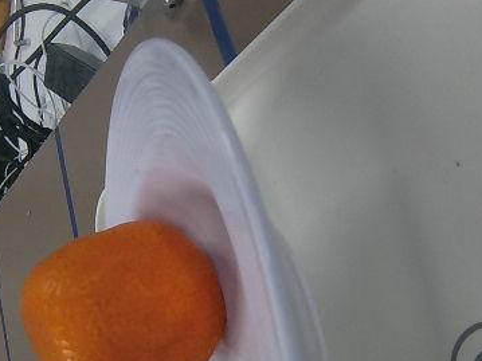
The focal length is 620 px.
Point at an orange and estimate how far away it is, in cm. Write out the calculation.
Position in the image: (124, 314)
Edge pixels: (39, 359), (214, 271)
Apparent size = sqrt((214 - 39)**2 + (359 - 271)**2) = 196 px
Actual size ~ 6.8 cm
Depth = focal length * actual size / apparent size = 620 * 6.8 / 196 = 21.5 cm
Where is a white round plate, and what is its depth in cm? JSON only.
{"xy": [177, 165], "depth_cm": 21.7}
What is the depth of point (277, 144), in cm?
30.1
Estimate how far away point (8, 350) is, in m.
0.680
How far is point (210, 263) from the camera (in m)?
0.226
